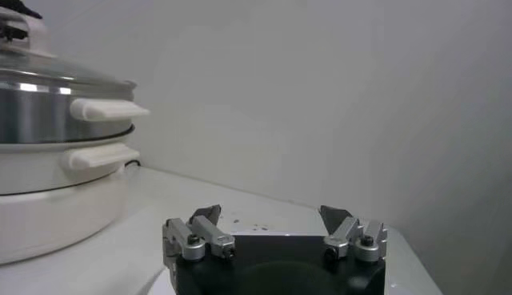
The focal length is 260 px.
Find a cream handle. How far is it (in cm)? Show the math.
Pixel: (90, 110)
Opposite edges: (70, 110), (148, 110)
Apparent span = 148 - 70 = 78 px
Actual span ≈ 9.3 cm
Distance from the camera = focal length × actual span / apparent span = 260 × 9.3 / 78 = 31.0 cm
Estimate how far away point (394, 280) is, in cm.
39.7
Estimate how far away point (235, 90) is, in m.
0.609
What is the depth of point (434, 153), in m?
0.547
